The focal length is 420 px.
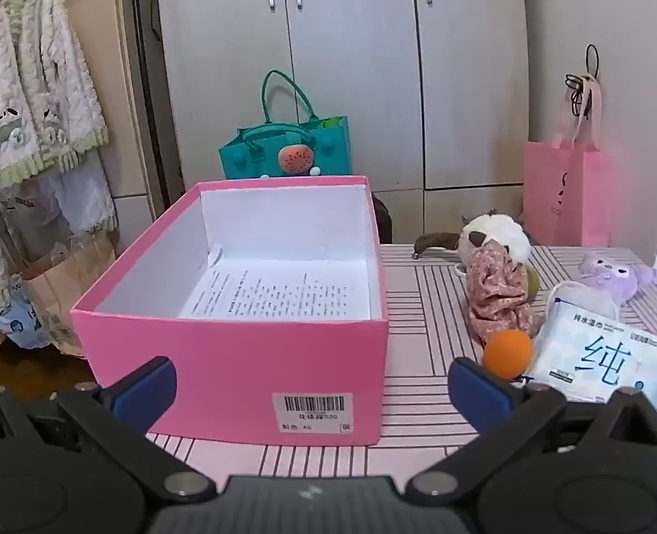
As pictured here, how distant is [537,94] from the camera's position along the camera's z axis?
43.52 inches

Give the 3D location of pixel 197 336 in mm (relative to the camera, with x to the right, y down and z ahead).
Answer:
(-75, 40, 235)

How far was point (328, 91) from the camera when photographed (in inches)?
43.03

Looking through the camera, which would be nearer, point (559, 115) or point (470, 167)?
point (559, 115)

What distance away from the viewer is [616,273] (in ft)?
1.300

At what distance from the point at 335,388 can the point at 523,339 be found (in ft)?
0.572

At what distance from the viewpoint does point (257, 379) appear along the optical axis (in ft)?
0.815

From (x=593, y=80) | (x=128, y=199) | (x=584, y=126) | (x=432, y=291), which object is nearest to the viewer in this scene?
(x=432, y=291)

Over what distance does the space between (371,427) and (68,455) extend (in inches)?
9.14

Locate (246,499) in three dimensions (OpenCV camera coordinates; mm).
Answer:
(-12, 35, 56)

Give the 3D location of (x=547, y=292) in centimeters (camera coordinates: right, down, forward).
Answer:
(25.3, 3.0, 44.2)

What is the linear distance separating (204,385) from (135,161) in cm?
121.5

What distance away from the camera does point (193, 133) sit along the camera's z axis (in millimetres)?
1121

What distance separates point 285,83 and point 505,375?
0.990 m

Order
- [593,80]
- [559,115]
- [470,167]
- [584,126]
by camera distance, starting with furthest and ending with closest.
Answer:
1. [470,167]
2. [559,115]
3. [584,126]
4. [593,80]

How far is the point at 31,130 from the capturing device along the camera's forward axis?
85.9 cm

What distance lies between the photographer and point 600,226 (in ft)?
2.596

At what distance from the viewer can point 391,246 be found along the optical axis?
1.852 feet

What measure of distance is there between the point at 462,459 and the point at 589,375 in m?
0.297

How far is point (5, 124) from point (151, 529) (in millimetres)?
1129

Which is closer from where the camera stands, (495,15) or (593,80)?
(593,80)

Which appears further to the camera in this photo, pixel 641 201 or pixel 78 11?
pixel 78 11

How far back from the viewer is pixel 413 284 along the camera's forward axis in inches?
18.77
